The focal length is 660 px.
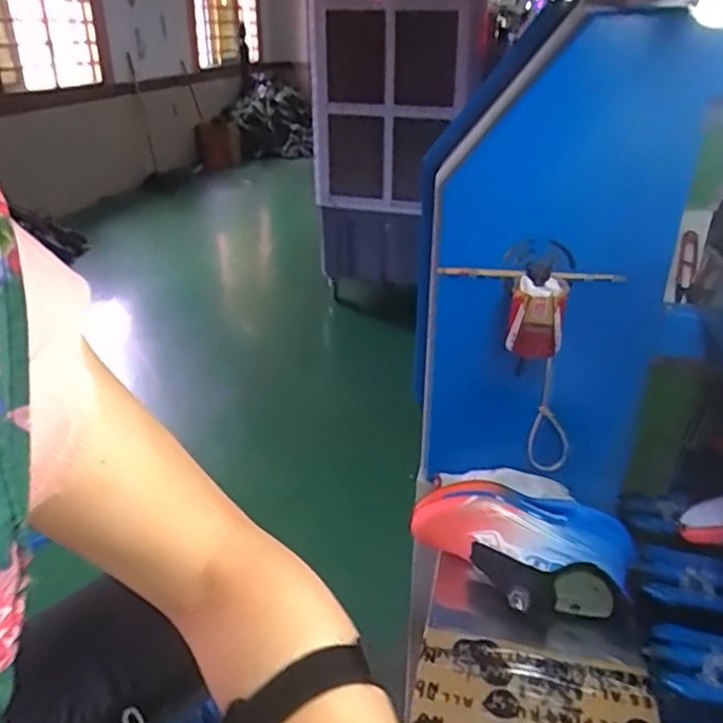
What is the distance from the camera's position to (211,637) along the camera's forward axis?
0.334 meters

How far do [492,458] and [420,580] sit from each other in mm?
204

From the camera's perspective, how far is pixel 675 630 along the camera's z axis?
781mm

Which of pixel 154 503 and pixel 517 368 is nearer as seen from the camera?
pixel 154 503

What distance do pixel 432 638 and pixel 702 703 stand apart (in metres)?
0.295

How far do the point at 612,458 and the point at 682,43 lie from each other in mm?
549

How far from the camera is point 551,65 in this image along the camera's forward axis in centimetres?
99.2

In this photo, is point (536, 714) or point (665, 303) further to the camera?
point (665, 303)

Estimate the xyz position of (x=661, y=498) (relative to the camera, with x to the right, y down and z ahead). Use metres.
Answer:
(0.447, 0.204, 0.983)

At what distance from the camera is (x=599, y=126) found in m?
0.983

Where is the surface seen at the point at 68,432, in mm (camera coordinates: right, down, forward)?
(-110, 27, 251)

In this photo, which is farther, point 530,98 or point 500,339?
point 530,98

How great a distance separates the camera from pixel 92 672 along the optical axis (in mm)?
836

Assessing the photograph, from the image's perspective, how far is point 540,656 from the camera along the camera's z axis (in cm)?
70.7

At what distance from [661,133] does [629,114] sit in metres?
0.050

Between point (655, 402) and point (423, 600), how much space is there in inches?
16.04

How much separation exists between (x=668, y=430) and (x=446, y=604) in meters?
0.377

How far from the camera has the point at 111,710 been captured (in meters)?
0.824

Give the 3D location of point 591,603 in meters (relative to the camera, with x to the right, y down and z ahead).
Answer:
(0.256, 0.269, 0.733)

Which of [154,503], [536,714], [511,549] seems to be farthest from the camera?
[511,549]

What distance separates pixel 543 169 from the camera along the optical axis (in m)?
1.192

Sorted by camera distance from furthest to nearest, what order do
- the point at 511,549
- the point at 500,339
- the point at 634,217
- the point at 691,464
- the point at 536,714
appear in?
the point at 634,217
the point at 691,464
the point at 500,339
the point at 511,549
the point at 536,714

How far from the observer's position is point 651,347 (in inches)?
34.16
